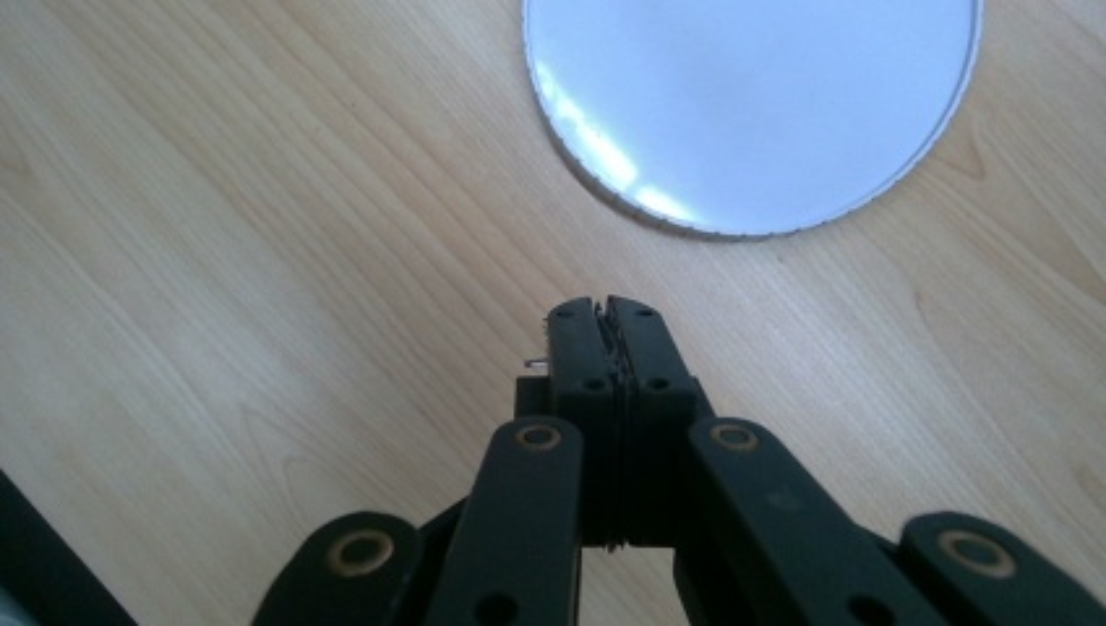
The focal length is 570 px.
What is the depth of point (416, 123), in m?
0.234
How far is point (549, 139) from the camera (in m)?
0.230
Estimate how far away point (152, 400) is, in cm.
24.2
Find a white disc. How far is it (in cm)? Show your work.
Pixel: (749, 110)
Opposite edges: (546, 118), (948, 118)
Size in the image = 948 - 546 = 402 px
Actual size ≈ 14.9 cm
Distance from the camera = focal length * actual size / size in the image = 570 * 14.9 / 402 = 21.1 cm
